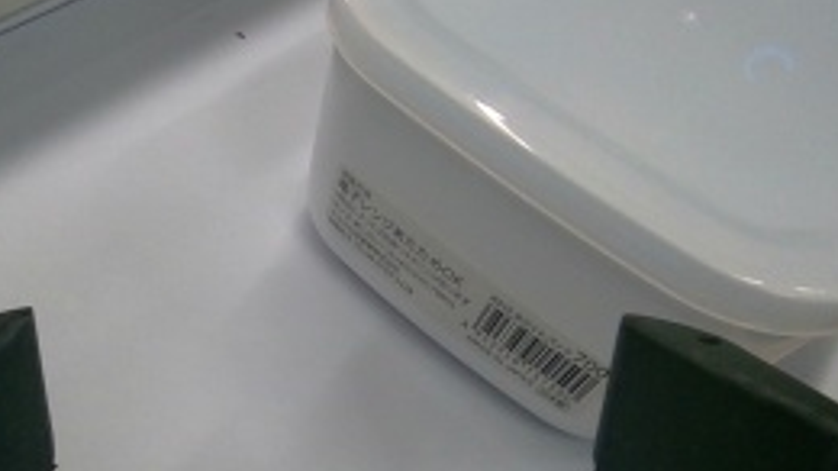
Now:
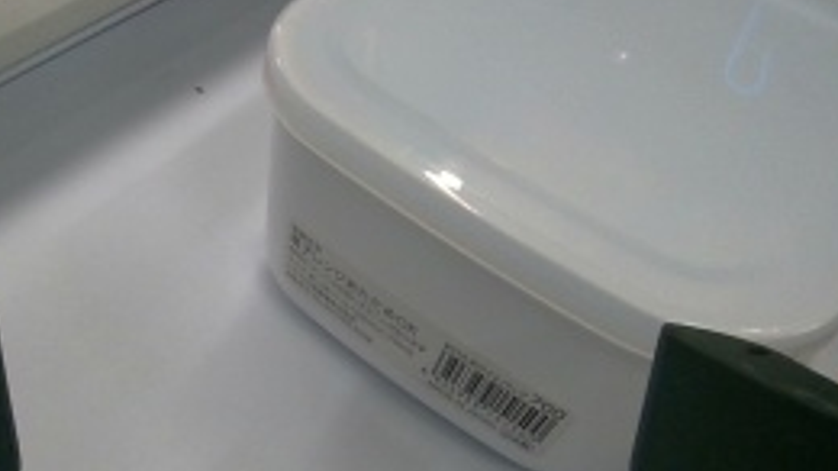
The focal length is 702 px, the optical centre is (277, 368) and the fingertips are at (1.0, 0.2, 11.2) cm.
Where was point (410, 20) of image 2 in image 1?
out of view
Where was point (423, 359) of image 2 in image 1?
[466, 312]
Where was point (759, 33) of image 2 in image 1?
[830, 7]
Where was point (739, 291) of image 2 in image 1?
[803, 254]
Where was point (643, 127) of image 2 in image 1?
[711, 87]
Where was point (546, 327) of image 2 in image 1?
[601, 281]
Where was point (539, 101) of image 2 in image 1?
[609, 54]
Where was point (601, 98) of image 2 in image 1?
[670, 56]
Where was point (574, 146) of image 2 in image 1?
[643, 101]
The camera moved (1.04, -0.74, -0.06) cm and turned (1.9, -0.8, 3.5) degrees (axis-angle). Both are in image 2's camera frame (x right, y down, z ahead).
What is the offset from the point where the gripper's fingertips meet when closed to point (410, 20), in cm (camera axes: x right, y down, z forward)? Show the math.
Match in image 1: out of view, so can't triangulate
Estimated depth ≈ 14.0 cm
Right of the camera = (x − centre x) × depth ÷ focal length = (410 − 277) × 14.0 ÷ 702 = 2.7 cm
Down from the camera = (y − centre y) × depth ÷ focal length = (20 − 368) × 14.0 ÷ 702 = -6.9 cm
Offset = (right, down, depth) − fingertips = (2.7, -6.9, 14.0) − (1.0, 0.2, 11.2) = (1.7, -7.1, 2.8) cm
Would closing now pinch that exact spot? no
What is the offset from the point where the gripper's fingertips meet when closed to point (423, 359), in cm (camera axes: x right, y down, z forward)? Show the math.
Match in image 1: (466, 312)
Lens distortion: small
Corrected for the turn = (466, 312) rotated by (-1.9, 0.8, -3.5) degrees = (473, 323)
Parallax in x = 473 − 423 = 50 px
Pixels from centre = 473 − 277 = 196 px
Depth = (focal length × move right − pixels from centre × move ahead) ÷ parallax = (702 × 1.04 − 196 × (-0.06)) ÷ 50 = (730.08 − (-11.76)) ÷ 50 = 741.84 ÷ 50 = 14.8 cm
Right of the camera = (x − centre x) × depth ÷ focal length = (423 − 277) × 14.8 ÷ 702 = 3.1 cm
Down from the camera = (y − centre y) × depth ÷ focal length = (359 − 368) × 14.8 ÷ 702 = -0.2 cm
Offset = (right, down, depth) − fingertips = (3.1, -0.2, 14.8) − (1.0, 0.2, 11.2) = (2.1, -0.4, 3.6) cm
Would closing now pinch that exact spot? no
